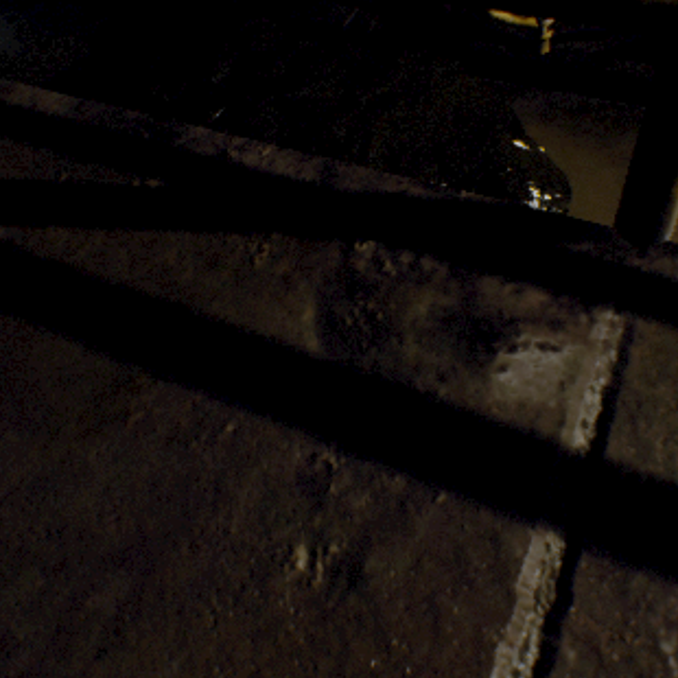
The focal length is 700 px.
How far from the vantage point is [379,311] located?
72cm

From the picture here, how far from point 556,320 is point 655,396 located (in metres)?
0.11

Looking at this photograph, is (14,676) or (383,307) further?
(383,307)

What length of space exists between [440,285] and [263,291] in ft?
0.62

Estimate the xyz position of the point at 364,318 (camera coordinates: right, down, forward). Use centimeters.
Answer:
(3, -3, 72)

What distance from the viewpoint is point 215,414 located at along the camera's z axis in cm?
67

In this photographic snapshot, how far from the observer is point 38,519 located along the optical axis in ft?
2.04

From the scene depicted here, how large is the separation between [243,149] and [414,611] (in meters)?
0.60

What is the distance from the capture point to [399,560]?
58 centimetres

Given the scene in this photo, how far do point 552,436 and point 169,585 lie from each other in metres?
0.34

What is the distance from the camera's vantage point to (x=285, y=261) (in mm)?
776

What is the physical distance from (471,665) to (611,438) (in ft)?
0.73

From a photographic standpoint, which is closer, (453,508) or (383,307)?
(453,508)

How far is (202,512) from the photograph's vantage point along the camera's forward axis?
0.61 m

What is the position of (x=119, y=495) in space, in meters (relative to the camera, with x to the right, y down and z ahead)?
(-0.19, 0.13, 0.63)

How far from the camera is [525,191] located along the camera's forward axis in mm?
2155

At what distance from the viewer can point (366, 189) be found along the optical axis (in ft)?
2.74

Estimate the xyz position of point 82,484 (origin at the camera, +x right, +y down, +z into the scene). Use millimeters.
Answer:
(-226, 122, 637)

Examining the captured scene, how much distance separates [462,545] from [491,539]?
2 centimetres

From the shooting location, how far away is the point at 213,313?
2.43 ft
